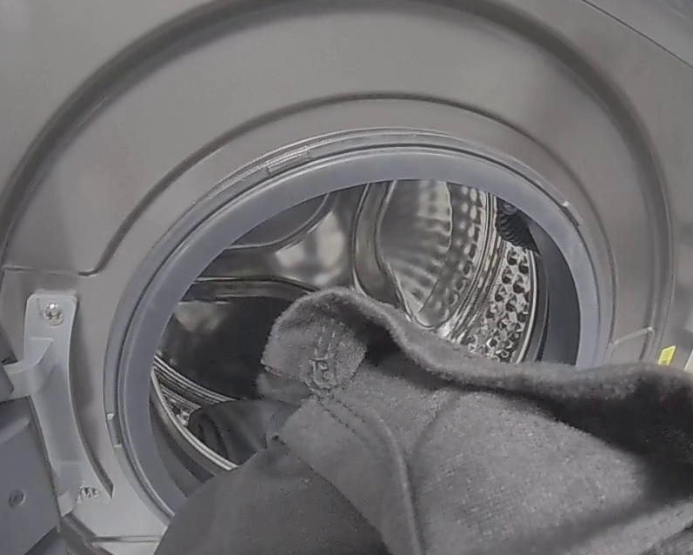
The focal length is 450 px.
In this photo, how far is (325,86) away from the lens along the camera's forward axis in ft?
0.638

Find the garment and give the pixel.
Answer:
(598, 528)

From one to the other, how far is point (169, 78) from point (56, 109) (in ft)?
0.155

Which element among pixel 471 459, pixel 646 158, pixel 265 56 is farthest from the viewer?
pixel 646 158

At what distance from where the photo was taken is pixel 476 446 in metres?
0.060

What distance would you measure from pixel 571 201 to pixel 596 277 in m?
0.065

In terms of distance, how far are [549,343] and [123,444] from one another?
12.02 inches

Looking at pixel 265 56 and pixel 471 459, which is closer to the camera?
pixel 471 459

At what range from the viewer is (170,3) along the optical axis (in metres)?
0.161

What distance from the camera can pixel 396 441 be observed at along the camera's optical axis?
0.068 meters

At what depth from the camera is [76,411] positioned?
225 millimetres

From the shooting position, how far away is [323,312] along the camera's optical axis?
0.091 meters

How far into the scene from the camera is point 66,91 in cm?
16.6

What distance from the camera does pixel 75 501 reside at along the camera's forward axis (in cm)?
22.7

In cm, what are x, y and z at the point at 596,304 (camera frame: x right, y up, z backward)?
(17.3, -1.8, -28.1)

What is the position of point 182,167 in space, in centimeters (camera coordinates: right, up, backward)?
(-7.3, 4.7, -19.6)

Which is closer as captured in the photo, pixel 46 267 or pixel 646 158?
pixel 46 267

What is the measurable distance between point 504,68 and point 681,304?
25.8 centimetres
